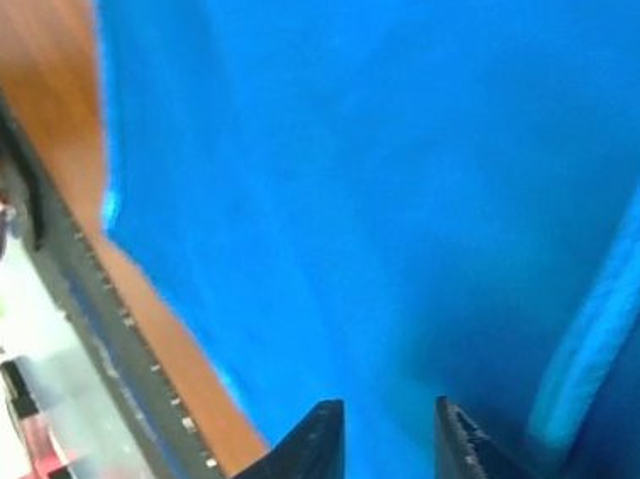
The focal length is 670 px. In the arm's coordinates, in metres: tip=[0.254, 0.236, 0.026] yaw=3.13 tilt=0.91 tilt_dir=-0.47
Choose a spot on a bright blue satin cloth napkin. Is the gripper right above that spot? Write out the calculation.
Bright blue satin cloth napkin: at (551, 171)
Spot straight below the gripper: (431, 390)
Gap right in the picture ≈ 0.027 m
Gap up in the picture ≈ 0.058 m
Picture right, in the arm's axes = (cos(yaw), sin(yaw)) = (cos(3.13), sin(3.13)) = (-1.000, 0.012)
Picture up, in the arm's axes = (-sin(yaw), cos(yaw)) = (-0.012, -1.000)
Move = gap right × picture right + gap up × picture up = 0.027 × (-1.000, 0.012) + 0.058 × (-0.012, -1.000) = (-0.028, -0.058) m
New position = tip + move = (0.254, 0.236) + (-0.028, -0.058) = (0.226, 0.178) m
Length of the move = √((-0.028)² + (-0.058)²) = 0.064 m
Lined up (within 0.02 m)? 0.064 ≥ 0.02, so no
